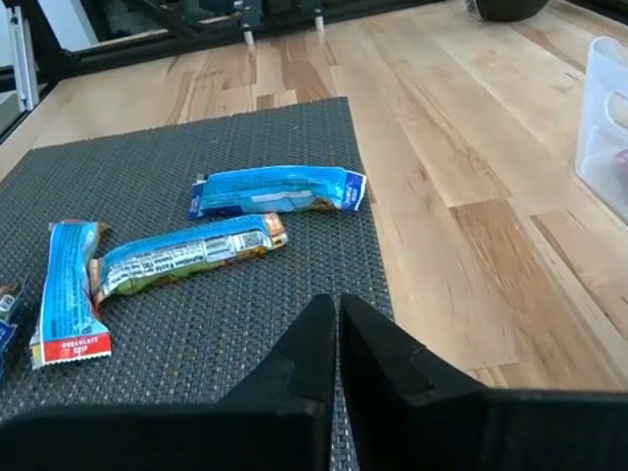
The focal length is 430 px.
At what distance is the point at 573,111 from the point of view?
1.194 feet

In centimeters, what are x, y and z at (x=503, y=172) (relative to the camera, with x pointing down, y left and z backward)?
(-4.5, -13.5, -31.5)

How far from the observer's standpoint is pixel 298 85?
50.1 cm

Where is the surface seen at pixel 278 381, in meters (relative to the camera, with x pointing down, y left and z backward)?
(0.021, 0.005, -0.062)

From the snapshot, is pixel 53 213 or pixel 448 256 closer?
pixel 448 256

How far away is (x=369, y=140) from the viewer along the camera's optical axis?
0.377 meters

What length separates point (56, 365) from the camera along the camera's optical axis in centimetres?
23.6

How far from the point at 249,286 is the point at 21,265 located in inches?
7.40

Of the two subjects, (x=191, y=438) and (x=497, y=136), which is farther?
(x=497, y=136)

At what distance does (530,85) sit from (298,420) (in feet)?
1.492

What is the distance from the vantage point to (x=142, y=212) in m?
0.342

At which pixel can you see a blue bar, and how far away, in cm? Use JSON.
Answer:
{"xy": [276, 191], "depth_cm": 29.8}

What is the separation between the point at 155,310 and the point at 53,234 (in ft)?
0.345

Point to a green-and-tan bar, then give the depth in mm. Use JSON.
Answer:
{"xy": [188, 256], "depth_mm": 265}

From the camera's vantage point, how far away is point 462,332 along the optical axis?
218 mm

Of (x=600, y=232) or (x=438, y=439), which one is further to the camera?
(x=600, y=232)

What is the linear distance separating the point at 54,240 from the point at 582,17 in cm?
60.8

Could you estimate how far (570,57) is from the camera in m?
0.445

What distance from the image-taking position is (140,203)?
355 millimetres
